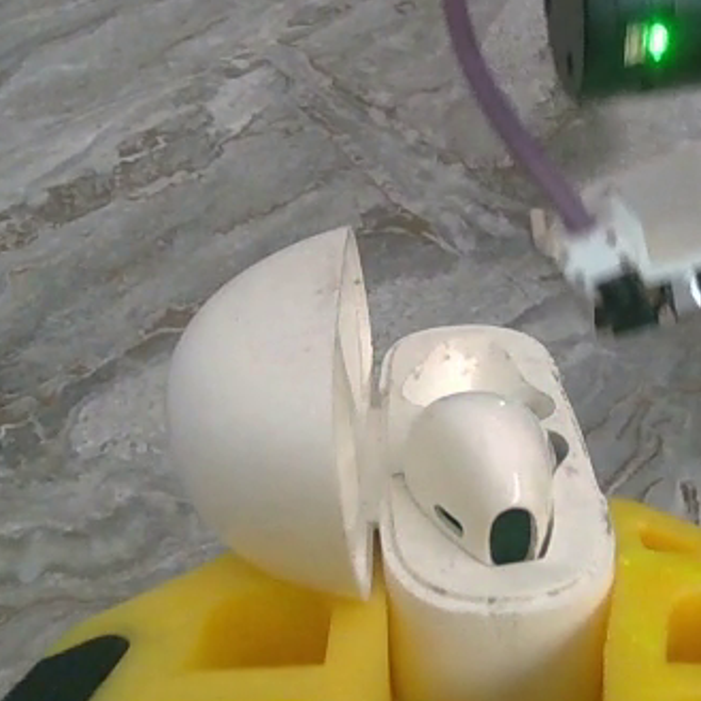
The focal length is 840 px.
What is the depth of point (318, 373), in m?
0.066
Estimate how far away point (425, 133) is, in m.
0.418
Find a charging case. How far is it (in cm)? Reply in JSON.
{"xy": [288, 431], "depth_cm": 6.4}
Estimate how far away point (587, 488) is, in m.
0.073
